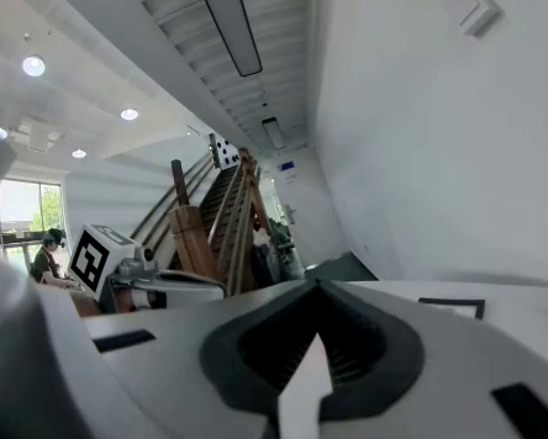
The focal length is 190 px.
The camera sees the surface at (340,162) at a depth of 1.7m.
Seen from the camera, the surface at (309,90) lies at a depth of 2.0m.
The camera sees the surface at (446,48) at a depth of 0.2m.
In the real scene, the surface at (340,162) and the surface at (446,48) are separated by 1.6m, point to point.
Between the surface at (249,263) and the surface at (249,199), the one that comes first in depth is the surface at (249,263).
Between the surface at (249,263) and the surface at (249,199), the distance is 1.1m.
